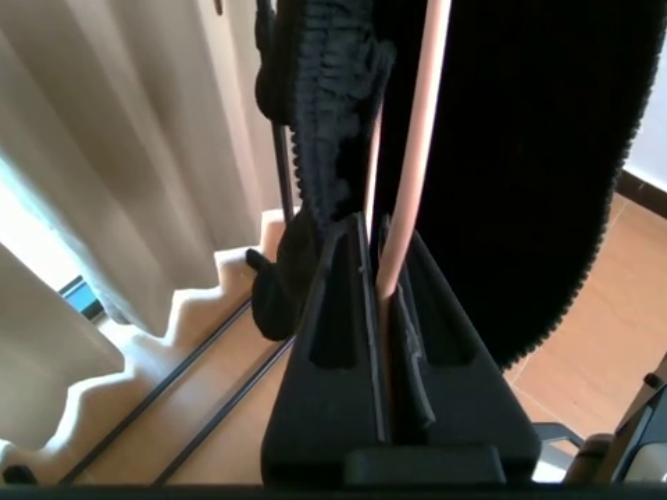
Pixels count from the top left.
**Question:** Is the point at column 45, row 415 further away from the camera than the point at column 15, row 81?
**Answer:** Yes.

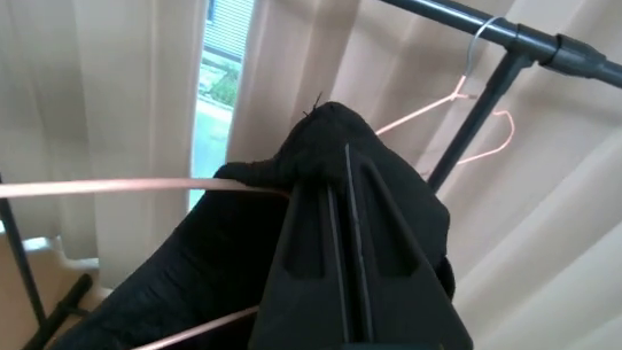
**Question:** Is the point at column 164, row 137 further away from the camera than the point at column 441, row 55?
**Answer:** Yes.

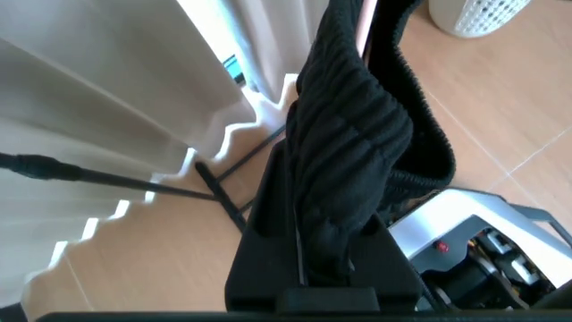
**Question:** Is the point at column 86, row 261 further away from the camera than the point at column 61, row 116?
**Answer:** Yes.

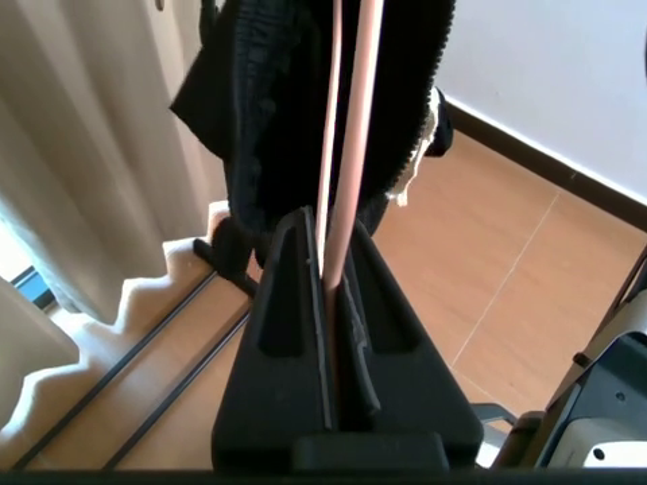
**Question:** Is the point at column 467, row 104 further away from the camera than the point at column 608, row 278?
**Answer:** Yes.

